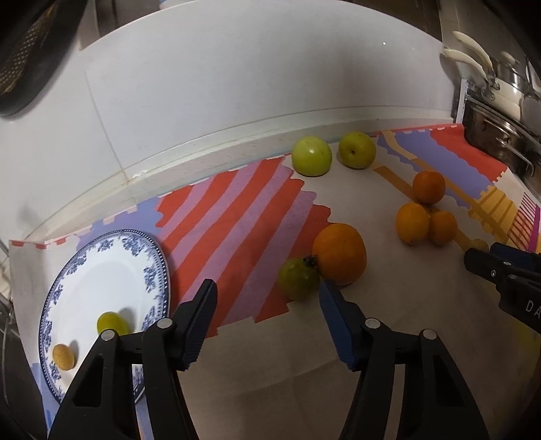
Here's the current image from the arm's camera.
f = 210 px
Depth-wise, how much farther is the surface at column 181, row 204 than the surface at column 361, row 382, in mm? No need to be exact.
=> 187 mm.
Of the surface at column 406, row 114 and the surface at column 239, row 364, which lies nearer to the camera?
=> The surface at column 239, row 364.
Which is nearest the camera out of the surface at column 293, row 358 and the surface at column 219, row 105?
=> The surface at column 293, row 358.
Estimate depth: the surface at column 374, row 169. Use mm. No need to be exact.
=> 239 mm.
how far apart the surface at column 219, row 105 and the surface at column 293, row 358
Use mm. No need to be exact.
=> 262 mm.
